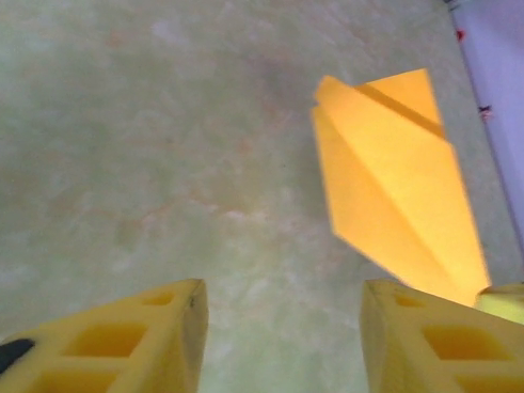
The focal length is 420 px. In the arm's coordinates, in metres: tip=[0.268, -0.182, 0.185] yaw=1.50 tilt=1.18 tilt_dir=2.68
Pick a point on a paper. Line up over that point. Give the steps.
Paper: pixel (396, 175)
Spot straight below the gripper: (49, 325)
Gap right in the image ≈ 0.165 m
Gap up in the image ≈ 0.101 m
Image right, in the arm's axes = (cos(yaw), sin(yaw)) = (cos(1.50), sin(1.50)) = (0.071, 0.997)
Image up, in the arm's axes = (-sin(yaw), cos(yaw)) = (-0.997, 0.071)
Move = gap right * image right + gap up * image up = 0.165 * (0.071, 0.997) + 0.101 * (-0.997, 0.071) = (-0.089, 0.172) m
New position = tip + move = (0.268, -0.182) + (-0.089, 0.172) = (0.179, -0.010) m
Distance to move = sqrt((-0.089)^2 + 0.172^2) = 0.194 m
Lined up before the move (within 0.02 m)? 0.194 >= 0.02, so no
